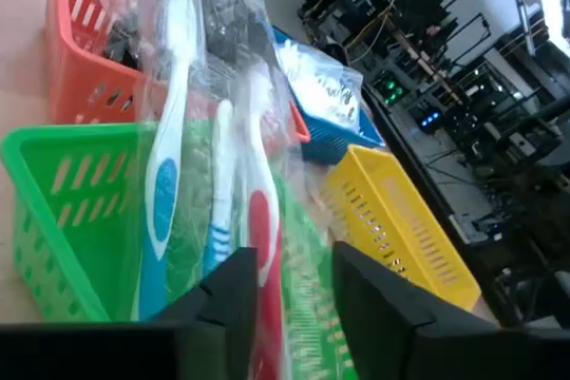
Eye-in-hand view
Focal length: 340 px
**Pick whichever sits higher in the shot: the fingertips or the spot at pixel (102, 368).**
In the shot, the fingertips appear higher than the spot at pixel (102, 368).

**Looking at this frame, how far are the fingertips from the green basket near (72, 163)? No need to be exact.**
The green basket near (72, 163) is 3 inches away.

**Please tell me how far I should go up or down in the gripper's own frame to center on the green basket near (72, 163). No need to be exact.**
It's 1 inch up.

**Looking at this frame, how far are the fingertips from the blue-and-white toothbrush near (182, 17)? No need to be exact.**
The blue-and-white toothbrush near (182, 17) is 5 inches away.

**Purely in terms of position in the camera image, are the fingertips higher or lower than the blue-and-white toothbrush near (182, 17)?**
In the camera image, the fingertips appear lower than the blue-and-white toothbrush near (182, 17).

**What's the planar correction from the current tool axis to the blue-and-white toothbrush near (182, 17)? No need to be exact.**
Go 2 inches left and 3 inches up.

